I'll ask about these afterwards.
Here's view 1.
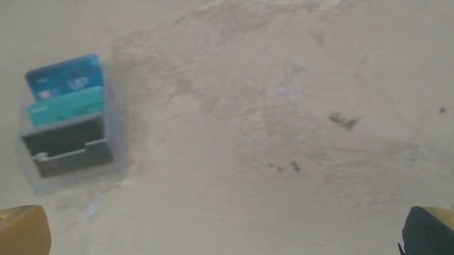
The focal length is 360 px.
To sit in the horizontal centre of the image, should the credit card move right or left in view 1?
right
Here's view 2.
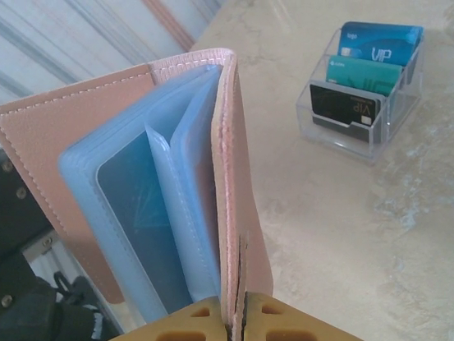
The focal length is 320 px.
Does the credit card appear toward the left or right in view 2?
right
